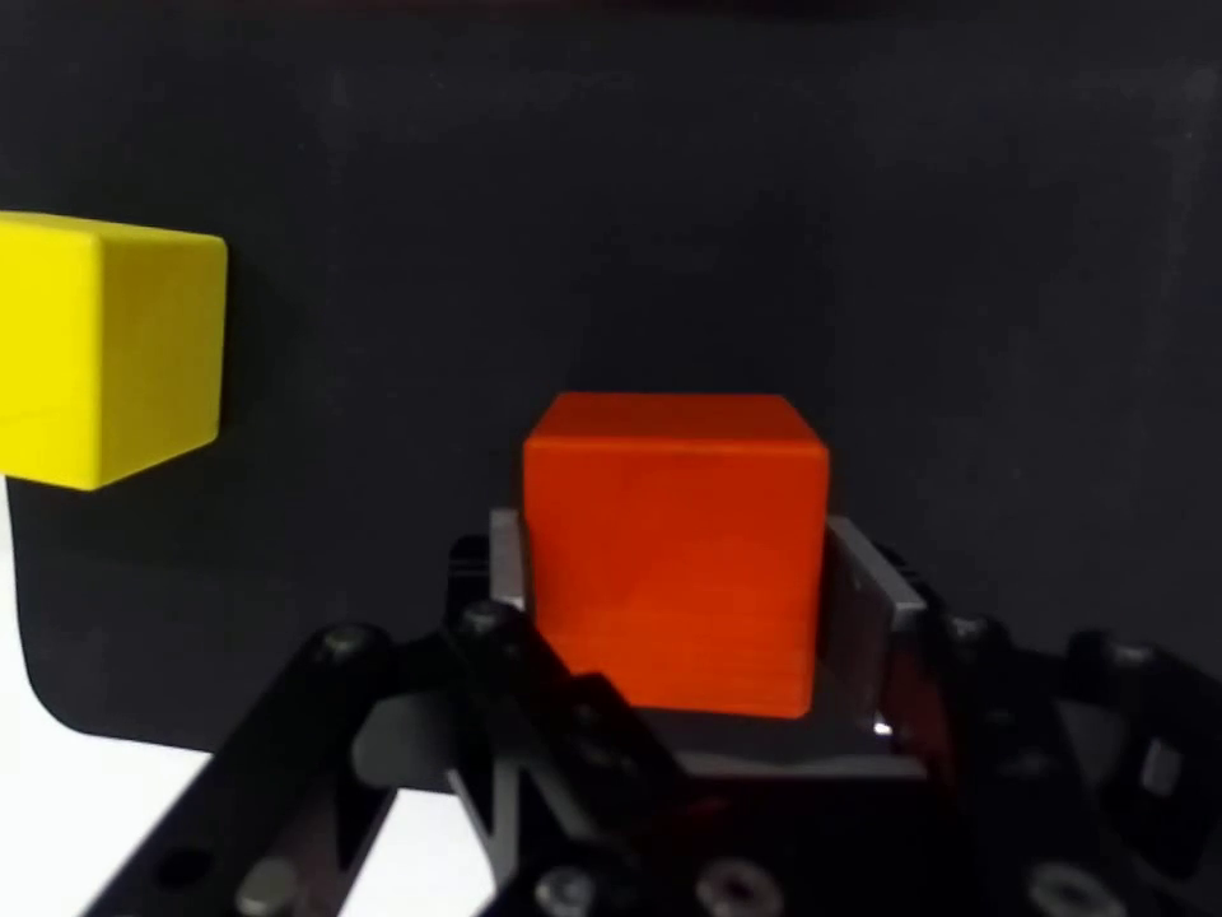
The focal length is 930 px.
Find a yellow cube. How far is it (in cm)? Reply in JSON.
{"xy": [24, 345], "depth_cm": 17.7}
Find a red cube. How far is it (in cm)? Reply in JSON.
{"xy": [671, 547], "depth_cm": 15.9}
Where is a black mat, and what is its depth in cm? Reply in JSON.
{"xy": [407, 205], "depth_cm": 21.0}
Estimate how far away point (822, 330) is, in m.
0.20
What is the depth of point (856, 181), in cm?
19.2
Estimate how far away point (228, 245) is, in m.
0.22
